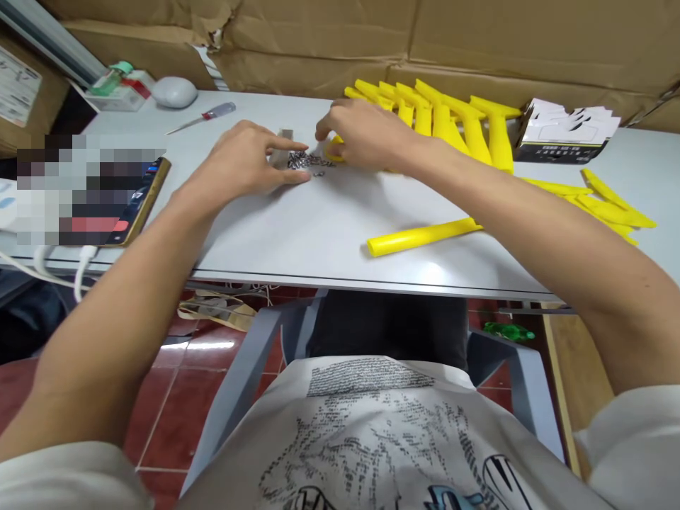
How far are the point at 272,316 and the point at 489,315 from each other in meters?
1.04

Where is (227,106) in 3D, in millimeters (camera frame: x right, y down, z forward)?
(-158, -290, 354)

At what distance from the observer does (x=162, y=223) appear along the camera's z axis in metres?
0.22

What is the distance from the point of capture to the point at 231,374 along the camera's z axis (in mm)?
402

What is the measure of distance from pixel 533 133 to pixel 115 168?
543 millimetres

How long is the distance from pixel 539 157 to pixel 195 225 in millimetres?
446

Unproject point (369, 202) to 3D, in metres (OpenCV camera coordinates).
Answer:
(0.041, -0.091, 0.288)

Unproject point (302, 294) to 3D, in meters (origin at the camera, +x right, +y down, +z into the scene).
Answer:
(-0.159, 0.238, 1.081)

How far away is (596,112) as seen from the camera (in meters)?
0.26

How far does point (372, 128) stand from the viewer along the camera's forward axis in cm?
20.4

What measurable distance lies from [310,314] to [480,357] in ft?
1.45

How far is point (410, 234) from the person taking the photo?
244 millimetres

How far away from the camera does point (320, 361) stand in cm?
45.8

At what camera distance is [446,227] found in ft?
0.80

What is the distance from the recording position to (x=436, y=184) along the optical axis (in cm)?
18.6

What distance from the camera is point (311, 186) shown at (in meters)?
0.30

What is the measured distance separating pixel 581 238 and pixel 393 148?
17.2 centimetres

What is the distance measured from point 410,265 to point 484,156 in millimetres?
221
